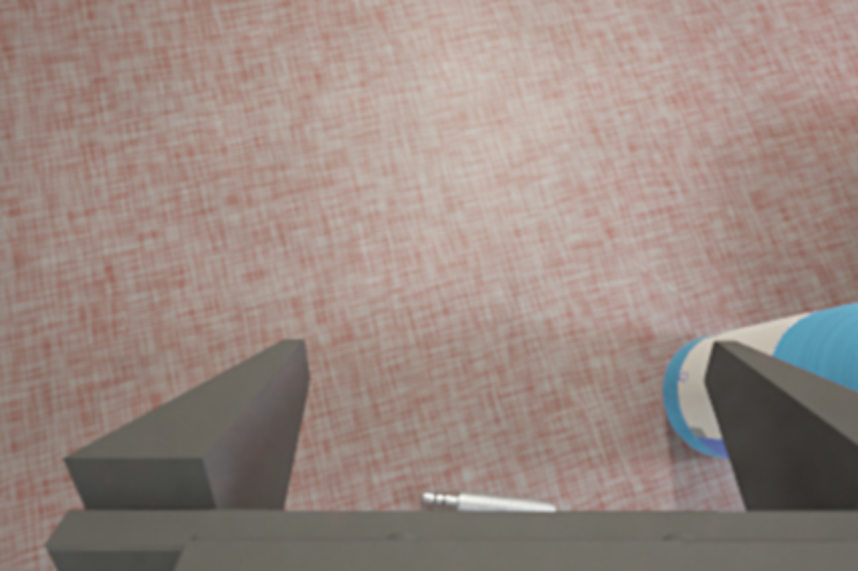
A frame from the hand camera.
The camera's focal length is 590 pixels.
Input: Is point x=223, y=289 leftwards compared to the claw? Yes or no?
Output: Yes
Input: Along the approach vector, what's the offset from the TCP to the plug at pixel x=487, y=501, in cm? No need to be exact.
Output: 6 cm
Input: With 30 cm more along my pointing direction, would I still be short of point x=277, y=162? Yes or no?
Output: No
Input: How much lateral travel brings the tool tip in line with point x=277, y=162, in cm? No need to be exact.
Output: 9 cm to the left
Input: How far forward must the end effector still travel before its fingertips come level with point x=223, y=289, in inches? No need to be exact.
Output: 4 in
